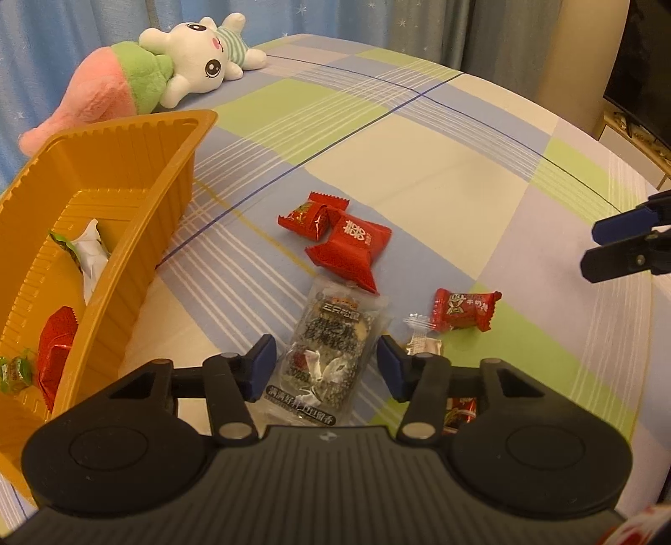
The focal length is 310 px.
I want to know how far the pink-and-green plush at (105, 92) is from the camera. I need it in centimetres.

Its depth is about 23.6 centimetres.

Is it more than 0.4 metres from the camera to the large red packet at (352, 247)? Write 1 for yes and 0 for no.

0

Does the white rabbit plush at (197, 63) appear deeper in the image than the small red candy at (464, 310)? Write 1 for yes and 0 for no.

1

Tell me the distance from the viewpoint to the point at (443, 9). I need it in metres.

Looks like 0.861 metres.

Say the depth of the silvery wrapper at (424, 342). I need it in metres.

I'd estimate 0.160 metres.

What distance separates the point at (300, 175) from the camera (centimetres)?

25.8 centimetres, roughly.

